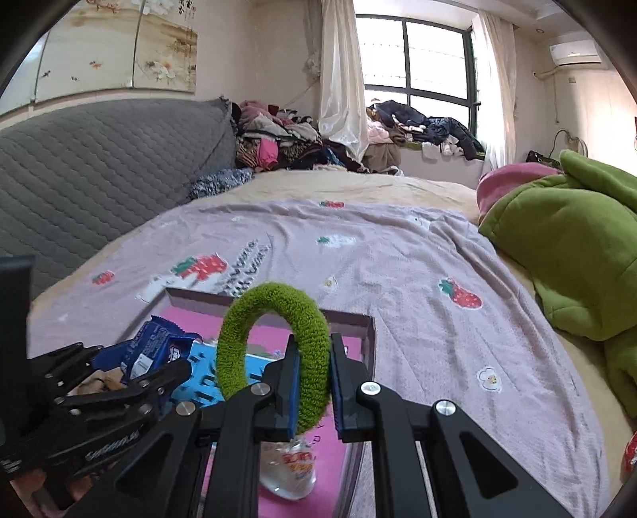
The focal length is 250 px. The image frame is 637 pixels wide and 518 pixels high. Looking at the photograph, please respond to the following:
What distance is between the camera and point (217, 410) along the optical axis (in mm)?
72

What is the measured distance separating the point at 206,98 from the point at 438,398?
6.594 feet

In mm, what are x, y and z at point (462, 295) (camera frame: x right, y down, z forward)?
(221, 26, 322)

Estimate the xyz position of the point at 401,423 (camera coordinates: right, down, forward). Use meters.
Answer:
(0.025, 0.043, 0.061)

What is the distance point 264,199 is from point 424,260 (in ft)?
2.110

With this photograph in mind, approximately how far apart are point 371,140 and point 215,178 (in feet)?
5.289

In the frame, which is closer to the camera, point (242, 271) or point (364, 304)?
point (364, 304)

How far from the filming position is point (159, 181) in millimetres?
845

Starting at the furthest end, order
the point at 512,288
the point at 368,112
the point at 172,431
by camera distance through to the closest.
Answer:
the point at 368,112, the point at 512,288, the point at 172,431

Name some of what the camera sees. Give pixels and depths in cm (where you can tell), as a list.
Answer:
- grey quilted headboard (99, 167)
- small clear-wrapped candy packet (294, 470)
- blue packet (155, 346): 14.8 cm
- green quilt (565, 247)
- fuzzy green hair ring (274, 350)

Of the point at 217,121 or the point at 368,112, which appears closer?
the point at 217,121

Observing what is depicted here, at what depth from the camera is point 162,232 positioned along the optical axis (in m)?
0.578

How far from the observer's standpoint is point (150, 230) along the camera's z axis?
0.605m

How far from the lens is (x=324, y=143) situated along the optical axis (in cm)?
178.2

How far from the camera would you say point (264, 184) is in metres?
1.117

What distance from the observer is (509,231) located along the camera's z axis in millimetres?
398

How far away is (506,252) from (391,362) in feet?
1.328

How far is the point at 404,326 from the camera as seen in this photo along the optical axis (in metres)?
0.288
